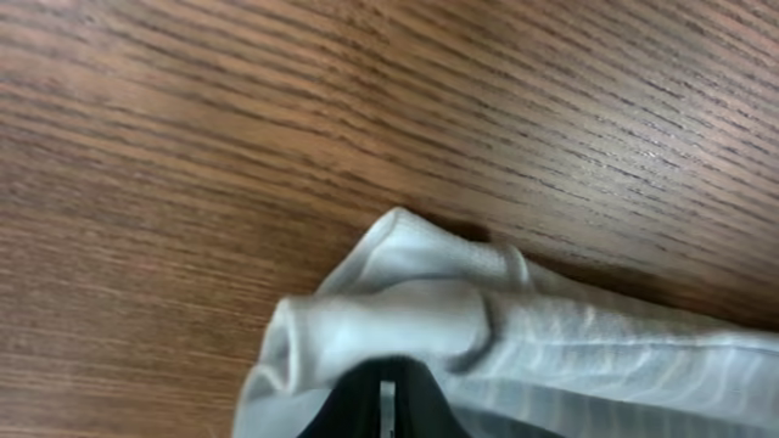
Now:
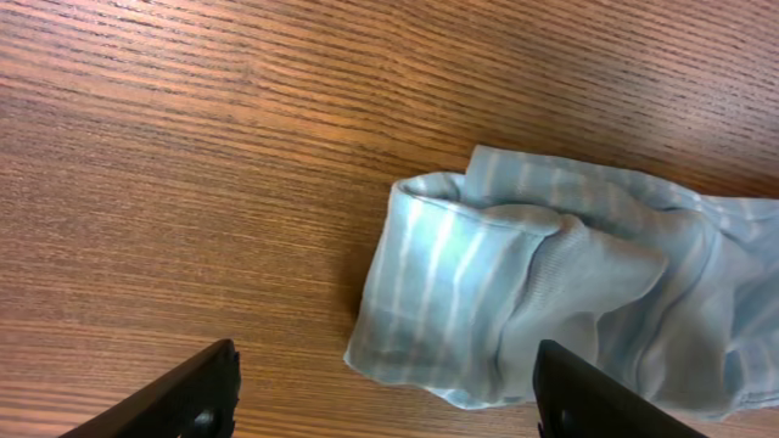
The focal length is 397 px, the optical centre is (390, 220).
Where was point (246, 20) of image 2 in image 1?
out of view
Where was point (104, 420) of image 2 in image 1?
on the gripper
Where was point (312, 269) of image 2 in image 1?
[218, 341]
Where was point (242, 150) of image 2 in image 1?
[86, 147]
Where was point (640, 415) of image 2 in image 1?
on the gripper
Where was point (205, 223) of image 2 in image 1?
[24, 265]
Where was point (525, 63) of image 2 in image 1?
[598, 45]
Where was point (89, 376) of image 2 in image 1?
out of view
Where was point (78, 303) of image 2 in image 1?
out of view
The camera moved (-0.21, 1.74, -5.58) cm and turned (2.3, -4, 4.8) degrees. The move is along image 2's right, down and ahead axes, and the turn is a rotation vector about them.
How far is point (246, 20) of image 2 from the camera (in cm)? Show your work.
In image 1: out of view, so can't triangulate
Depth by eye ≈ 11.6 cm
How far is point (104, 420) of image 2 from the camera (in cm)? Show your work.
In image 1: it moves with the camera, so can't triangulate
Depth by eye ≈ 5.9 cm
